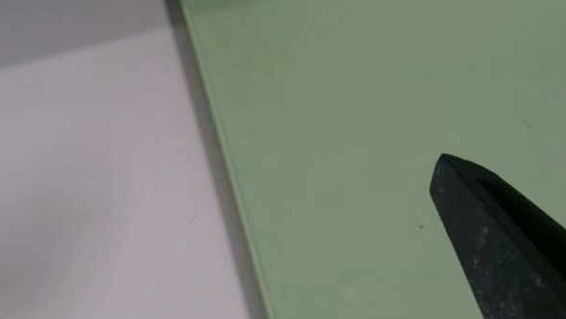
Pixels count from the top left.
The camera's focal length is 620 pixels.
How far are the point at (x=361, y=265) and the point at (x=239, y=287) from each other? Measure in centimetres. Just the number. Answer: 6.2
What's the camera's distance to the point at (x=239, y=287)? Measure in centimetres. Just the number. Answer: 30.6
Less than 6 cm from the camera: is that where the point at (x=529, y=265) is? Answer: No.
